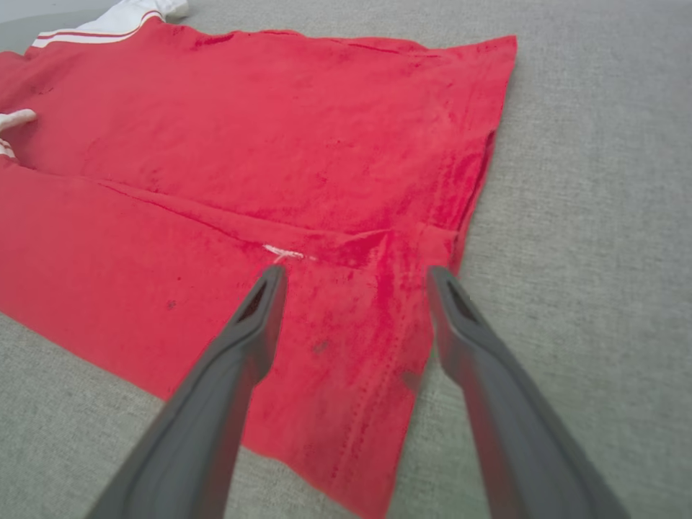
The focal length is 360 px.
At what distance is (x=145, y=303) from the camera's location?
166 mm

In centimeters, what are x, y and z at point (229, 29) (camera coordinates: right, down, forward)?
(-9.9, -19.7, 29.5)

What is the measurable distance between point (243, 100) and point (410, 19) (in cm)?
13.7

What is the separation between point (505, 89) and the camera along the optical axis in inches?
7.28

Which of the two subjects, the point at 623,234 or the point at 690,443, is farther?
the point at 623,234

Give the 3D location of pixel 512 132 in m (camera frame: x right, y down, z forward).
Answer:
(0.085, -0.065, 0.177)

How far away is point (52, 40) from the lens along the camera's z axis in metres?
0.317

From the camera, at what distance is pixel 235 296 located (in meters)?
0.159

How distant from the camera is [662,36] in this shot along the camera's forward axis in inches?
7.89

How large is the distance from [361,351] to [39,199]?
0.216m

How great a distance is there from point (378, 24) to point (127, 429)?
0.290 metres

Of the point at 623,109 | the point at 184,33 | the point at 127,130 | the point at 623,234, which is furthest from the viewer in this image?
the point at 184,33

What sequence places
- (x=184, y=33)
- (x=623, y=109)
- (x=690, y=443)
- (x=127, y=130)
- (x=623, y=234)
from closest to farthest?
(x=690, y=443) → (x=623, y=234) → (x=623, y=109) → (x=127, y=130) → (x=184, y=33)

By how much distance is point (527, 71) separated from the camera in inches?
7.80

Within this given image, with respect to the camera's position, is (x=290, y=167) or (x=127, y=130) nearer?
(x=290, y=167)

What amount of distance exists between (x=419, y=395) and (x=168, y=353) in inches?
4.25

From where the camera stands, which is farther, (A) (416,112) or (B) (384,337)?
(A) (416,112)

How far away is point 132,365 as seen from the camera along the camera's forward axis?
156 mm

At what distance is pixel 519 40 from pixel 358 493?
0.262 meters

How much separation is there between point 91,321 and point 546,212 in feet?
0.716

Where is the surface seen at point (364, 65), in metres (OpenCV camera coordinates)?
(0.012, -0.124, 0.221)

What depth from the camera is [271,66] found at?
243 millimetres

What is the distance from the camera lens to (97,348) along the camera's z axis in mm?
164
